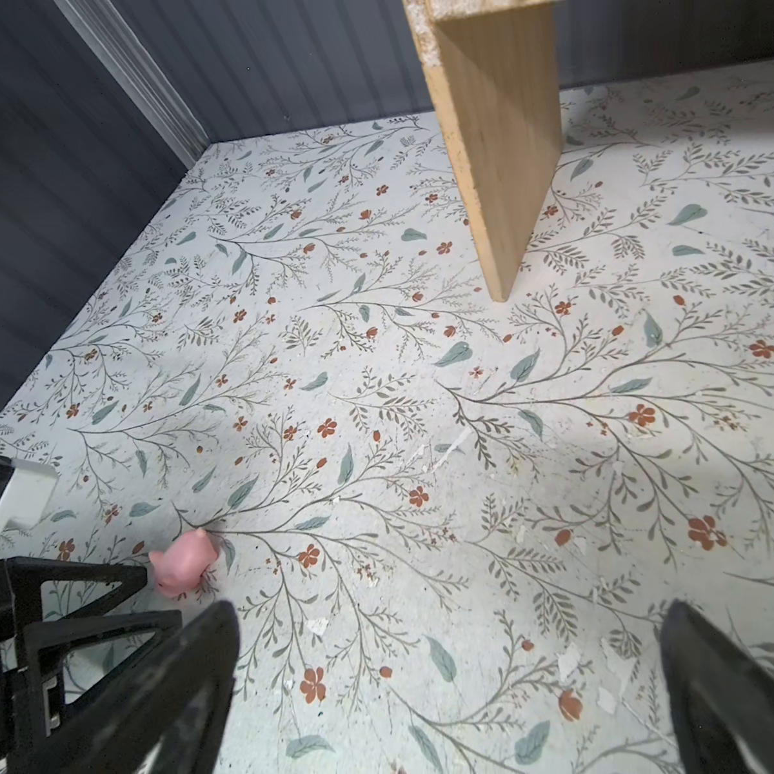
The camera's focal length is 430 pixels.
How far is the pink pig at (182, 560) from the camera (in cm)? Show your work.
True span ≈ 3.4 cm
Edges: (173, 543), (197, 585)
Span in the image = sqrt((197 - 173)^2 + (585 - 543)^2) = 48 px
Distance from the camera = focal length * true span / span in the image = 430 * 3.4 / 48 = 30.5 cm
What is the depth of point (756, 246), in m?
0.331
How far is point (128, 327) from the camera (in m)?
0.526
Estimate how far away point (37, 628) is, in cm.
22.4
